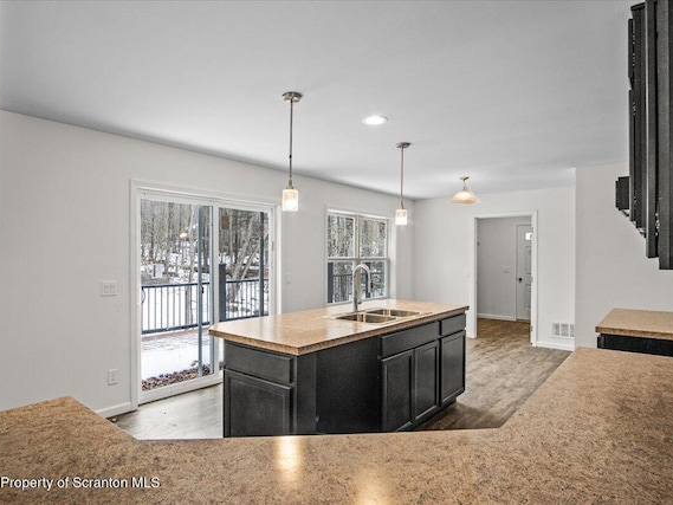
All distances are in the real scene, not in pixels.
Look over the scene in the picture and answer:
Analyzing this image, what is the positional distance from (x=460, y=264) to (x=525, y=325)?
2.03 meters

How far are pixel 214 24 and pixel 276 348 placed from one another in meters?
1.61

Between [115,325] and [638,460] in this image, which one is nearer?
[638,460]

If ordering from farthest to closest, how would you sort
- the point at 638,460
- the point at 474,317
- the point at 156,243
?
the point at 474,317
the point at 156,243
the point at 638,460

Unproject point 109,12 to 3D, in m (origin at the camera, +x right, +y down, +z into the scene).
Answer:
(-0.96, -1.02, 1.79)

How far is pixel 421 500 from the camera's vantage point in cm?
68

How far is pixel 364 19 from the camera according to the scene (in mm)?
1852

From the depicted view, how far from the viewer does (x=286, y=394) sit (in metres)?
2.31

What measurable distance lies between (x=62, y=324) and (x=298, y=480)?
3.29 meters

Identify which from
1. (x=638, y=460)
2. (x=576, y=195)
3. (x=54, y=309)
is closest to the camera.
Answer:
(x=638, y=460)

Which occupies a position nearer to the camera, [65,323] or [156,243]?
[65,323]

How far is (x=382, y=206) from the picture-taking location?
6.95m

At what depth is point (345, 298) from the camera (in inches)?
250

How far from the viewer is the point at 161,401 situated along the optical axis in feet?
13.0

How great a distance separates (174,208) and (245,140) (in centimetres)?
104

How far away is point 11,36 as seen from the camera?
78.0 inches

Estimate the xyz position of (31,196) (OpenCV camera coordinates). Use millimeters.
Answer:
(-2249, -410, 3112)

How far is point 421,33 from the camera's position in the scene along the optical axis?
198 centimetres

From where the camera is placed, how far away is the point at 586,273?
4940 mm

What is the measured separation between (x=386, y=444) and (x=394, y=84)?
221cm

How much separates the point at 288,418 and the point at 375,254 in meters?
4.93

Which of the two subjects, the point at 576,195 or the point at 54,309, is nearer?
the point at 54,309

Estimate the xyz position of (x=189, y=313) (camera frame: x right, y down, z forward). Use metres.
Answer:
(-1.48, 0.62, 4.29)
